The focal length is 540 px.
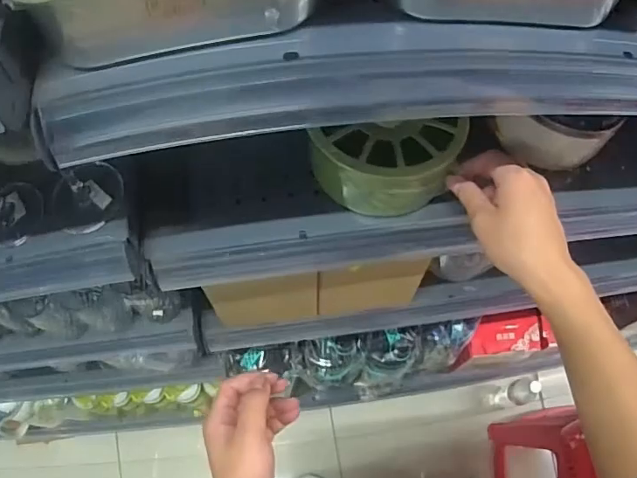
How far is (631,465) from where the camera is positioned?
0.324 meters

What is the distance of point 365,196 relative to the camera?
19.90 inches

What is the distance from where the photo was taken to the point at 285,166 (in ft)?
1.750

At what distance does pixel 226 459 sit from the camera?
1.288 feet

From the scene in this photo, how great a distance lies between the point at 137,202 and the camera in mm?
504

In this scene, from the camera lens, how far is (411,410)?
1331 mm

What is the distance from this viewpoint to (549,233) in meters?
0.394

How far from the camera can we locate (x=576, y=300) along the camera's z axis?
1.194 ft
